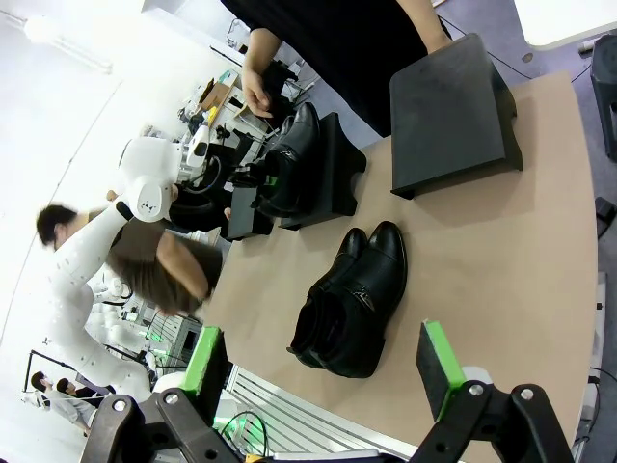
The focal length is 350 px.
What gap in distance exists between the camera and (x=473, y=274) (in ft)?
1.496

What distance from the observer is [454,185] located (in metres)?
0.549

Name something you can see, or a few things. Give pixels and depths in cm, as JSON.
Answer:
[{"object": "tan tabletop", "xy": [501, 250], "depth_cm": 43.4}]

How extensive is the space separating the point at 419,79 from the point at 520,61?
1661mm

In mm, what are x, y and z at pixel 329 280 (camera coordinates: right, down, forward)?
(34, 71, 593)

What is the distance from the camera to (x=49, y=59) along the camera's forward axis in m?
4.028

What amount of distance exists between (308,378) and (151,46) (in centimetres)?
538.2

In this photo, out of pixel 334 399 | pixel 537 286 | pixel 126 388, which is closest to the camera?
pixel 537 286

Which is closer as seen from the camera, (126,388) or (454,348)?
(454,348)

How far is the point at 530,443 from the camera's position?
0.231ft

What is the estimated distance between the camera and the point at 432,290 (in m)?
0.505

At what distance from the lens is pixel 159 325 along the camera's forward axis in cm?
250.7

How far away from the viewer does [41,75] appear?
396.9 centimetres

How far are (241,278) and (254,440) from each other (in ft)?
1.700

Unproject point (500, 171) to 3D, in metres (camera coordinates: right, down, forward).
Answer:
(0.289, -0.101, 0.465)

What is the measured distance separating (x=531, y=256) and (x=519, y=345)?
118 millimetres

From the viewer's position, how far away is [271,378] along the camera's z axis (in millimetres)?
743

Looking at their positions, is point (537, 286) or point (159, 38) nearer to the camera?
point (537, 286)
